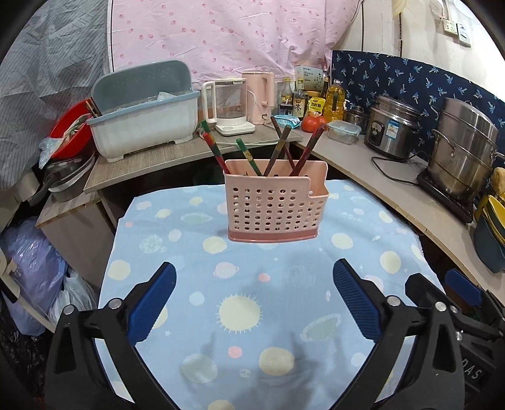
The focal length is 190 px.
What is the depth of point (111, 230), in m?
0.592
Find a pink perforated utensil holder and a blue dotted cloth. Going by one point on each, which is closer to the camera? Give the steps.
Pink perforated utensil holder: at (277, 207), depth ≈ 32.9 cm
Blue dotted cloth: at (255, 328), depth ≈ 24.0 cm
Compare the depths: 24.0 < 32.9
Answer: blue dotted cloth
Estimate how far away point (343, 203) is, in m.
0.483
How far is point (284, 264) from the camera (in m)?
0.336
